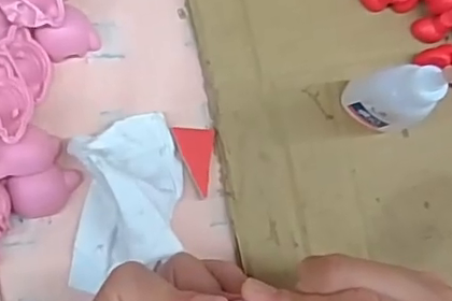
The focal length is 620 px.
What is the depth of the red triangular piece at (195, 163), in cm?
30.6
